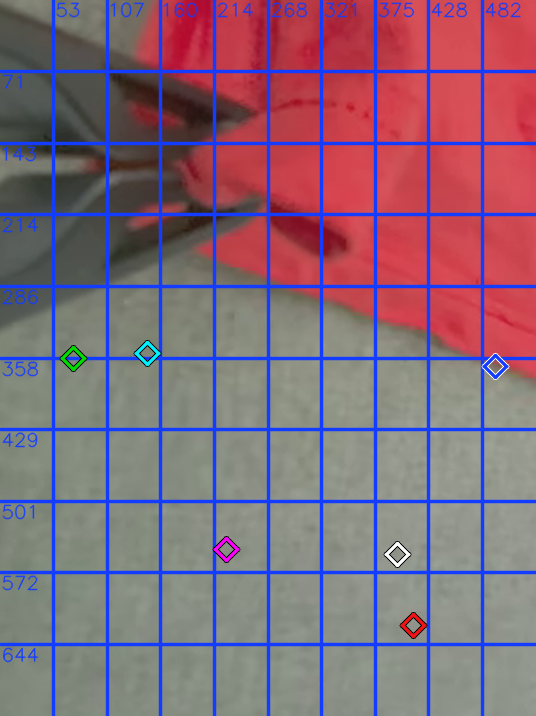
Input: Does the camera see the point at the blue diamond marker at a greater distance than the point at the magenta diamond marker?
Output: Yes.
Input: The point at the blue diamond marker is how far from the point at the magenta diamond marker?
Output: 4.2 inches.
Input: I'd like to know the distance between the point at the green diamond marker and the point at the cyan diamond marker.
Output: 0.7 inches.
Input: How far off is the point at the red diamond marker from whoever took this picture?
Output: 10.1 inches.
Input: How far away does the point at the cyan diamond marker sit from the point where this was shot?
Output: 7.5 inches.
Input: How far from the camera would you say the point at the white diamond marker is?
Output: 9.8 inches.
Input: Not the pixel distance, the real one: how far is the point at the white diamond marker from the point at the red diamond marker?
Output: 0.9 inches.
